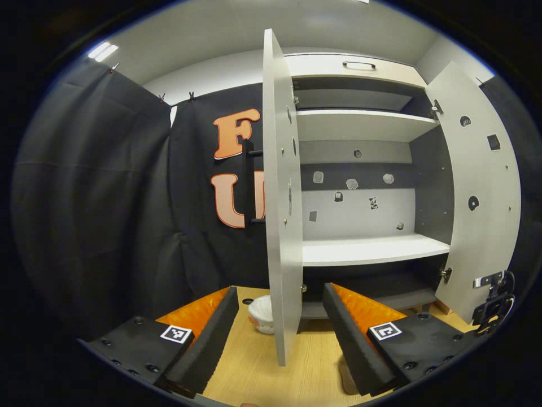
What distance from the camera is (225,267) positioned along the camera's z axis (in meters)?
0.96

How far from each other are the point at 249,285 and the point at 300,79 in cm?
114.9

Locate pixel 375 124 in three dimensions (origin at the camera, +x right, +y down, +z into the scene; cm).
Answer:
(34.7, -30.3, 47.7)

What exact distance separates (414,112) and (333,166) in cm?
48.7

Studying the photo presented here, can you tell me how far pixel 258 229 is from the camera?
91.6 centimetres

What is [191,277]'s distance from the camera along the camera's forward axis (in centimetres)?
90.0

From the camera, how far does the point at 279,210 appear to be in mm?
188

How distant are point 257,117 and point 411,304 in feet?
3.94

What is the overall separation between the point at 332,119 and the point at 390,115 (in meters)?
0.19

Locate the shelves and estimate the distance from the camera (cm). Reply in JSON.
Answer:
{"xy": [369, 249], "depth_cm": 50.0}

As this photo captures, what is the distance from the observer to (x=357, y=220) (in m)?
0.71

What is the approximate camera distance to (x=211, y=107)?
97.4 centimetres

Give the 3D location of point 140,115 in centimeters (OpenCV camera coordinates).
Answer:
(-77.5, -59.4, 73.3)

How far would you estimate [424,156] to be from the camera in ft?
1.67

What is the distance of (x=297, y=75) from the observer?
46.4cm

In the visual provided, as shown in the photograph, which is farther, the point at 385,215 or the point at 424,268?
the point at 385,215

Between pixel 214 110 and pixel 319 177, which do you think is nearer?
pixel 319 177
